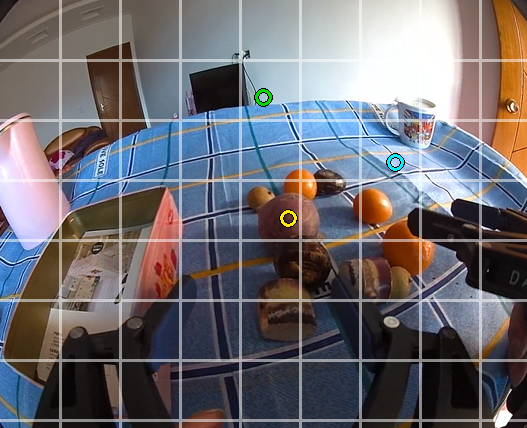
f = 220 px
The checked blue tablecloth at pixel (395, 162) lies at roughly 30.1 centimetres from the camera.
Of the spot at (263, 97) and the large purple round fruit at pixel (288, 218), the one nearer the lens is the large purple round fruit at pixel (288, 218).
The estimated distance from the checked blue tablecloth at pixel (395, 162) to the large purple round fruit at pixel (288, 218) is 26.1 centimetres.
